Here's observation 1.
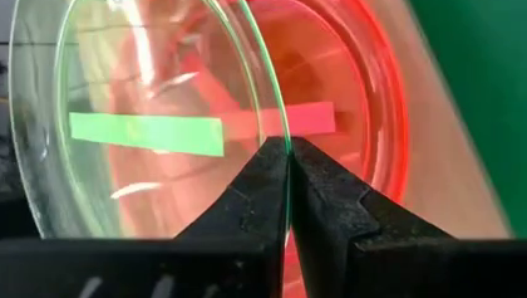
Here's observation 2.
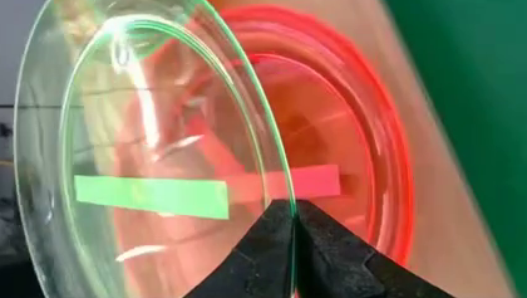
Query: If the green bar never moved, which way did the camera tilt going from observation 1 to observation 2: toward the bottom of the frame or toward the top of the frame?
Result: Toward the top of the frame
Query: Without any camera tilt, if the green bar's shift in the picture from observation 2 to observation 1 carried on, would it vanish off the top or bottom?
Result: Top
